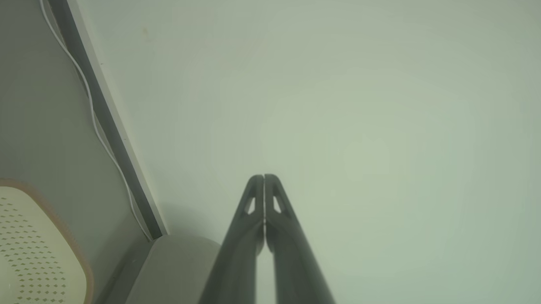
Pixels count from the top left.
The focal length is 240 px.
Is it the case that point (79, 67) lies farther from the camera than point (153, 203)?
no
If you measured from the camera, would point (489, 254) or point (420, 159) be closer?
point (420, 159)
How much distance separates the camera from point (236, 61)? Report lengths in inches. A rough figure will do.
around 24 inches
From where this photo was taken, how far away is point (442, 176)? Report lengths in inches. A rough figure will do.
around 29 inches
